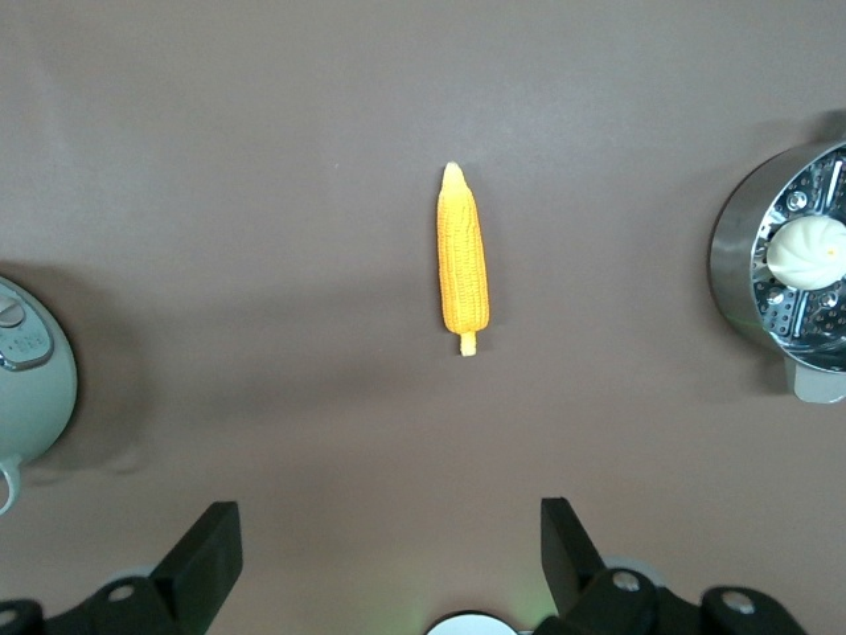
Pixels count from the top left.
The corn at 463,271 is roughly 4.6 centimetres across.
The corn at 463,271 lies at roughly 54.2 centimetres from the camera.
